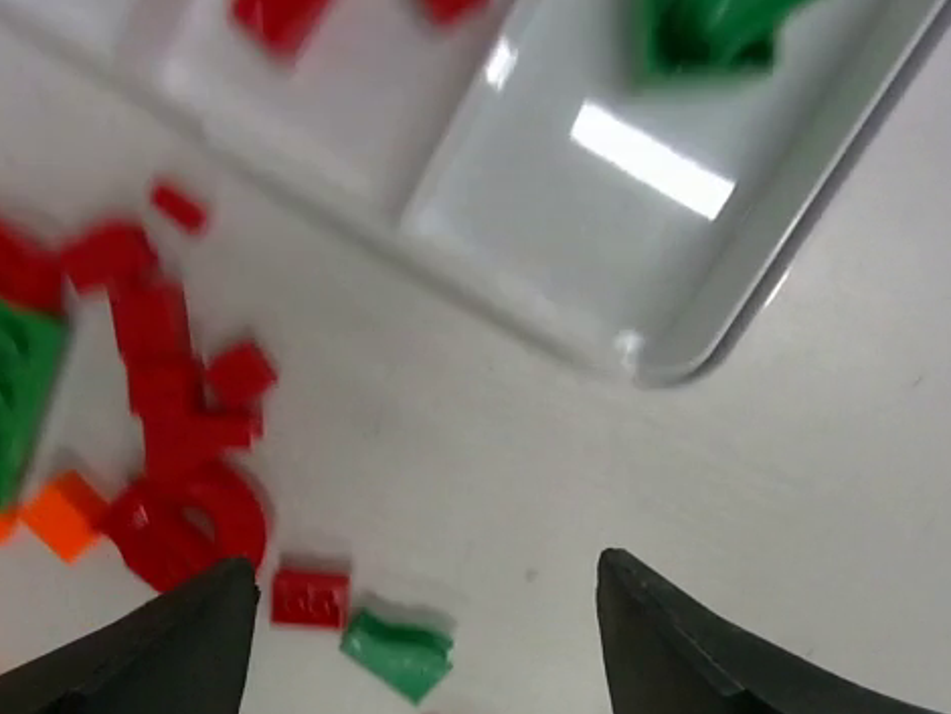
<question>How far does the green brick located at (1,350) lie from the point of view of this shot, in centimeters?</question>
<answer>23.4 cm.</answer>
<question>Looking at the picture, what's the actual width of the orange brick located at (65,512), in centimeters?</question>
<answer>2.1 cm.</answer>
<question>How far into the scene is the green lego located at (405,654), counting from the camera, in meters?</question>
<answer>0.254 m.</answer>
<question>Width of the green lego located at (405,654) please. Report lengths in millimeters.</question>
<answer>19 mm.</answer>
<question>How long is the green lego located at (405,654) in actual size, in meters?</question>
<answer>0.034 m.</answer>
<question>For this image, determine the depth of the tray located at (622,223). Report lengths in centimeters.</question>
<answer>22.4 cm.</answer>
